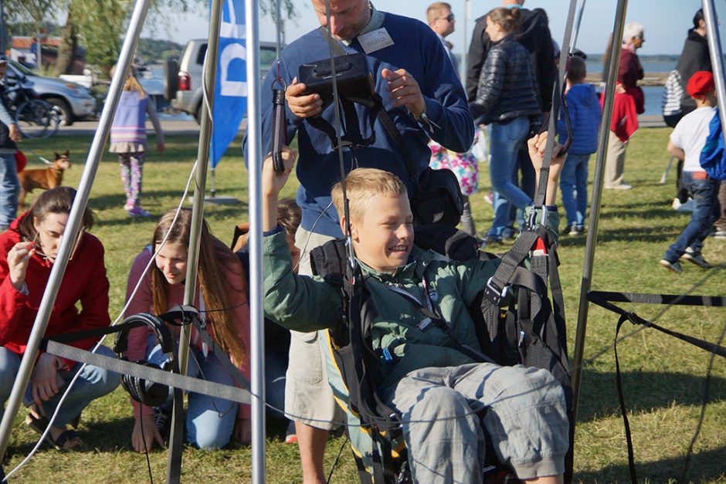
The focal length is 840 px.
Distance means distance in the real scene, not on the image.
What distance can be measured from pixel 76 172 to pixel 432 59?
9.21m

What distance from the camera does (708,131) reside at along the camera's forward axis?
5484 millimetres

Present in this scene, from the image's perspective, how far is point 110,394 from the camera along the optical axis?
377cm

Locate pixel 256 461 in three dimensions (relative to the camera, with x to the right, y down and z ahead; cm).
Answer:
(-22, 45, 174)

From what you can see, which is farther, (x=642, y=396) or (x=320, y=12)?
(x=642, y=396)

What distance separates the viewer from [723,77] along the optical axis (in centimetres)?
195

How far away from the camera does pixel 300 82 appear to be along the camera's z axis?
2258 mm

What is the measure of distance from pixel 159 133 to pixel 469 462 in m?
7.08

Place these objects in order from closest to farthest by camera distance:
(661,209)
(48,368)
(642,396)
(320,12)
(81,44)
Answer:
1. (320,12)
2. (48,368)
3. (642,396)
4. (661,209)
5. (81,44)

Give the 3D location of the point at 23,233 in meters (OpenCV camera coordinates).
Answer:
(-1.27, -0.03, 3.17)

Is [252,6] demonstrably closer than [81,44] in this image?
Yes

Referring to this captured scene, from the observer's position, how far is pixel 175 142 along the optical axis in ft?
50.1

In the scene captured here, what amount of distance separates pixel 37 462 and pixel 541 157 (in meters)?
2.13

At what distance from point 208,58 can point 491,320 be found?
1.06 metres

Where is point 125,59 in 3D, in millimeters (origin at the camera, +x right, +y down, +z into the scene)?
(-579, -446, 2057)

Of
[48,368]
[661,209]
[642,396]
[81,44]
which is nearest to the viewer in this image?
[48,368]

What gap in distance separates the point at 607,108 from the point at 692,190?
346cm

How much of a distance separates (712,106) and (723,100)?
4.06 meters

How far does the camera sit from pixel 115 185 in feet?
32.9

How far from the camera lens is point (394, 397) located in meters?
2.09

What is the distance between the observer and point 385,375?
2223 millimetres

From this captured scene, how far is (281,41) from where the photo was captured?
263 centimetres

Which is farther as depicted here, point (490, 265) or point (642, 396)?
point (642, 396)
